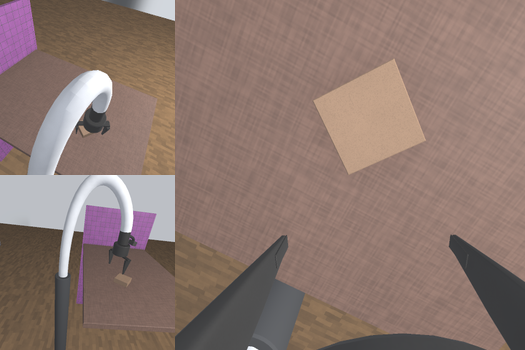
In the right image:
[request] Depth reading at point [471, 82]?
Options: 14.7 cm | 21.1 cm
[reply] 21.1 cm
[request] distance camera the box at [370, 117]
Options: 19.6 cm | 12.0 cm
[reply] 19.6 cm
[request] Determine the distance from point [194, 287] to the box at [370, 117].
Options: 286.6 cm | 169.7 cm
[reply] 169.7 cm
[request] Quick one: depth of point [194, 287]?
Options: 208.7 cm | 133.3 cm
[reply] 133.3 cm
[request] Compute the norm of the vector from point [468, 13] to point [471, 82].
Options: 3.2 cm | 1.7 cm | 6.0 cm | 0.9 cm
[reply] 6.0 cm
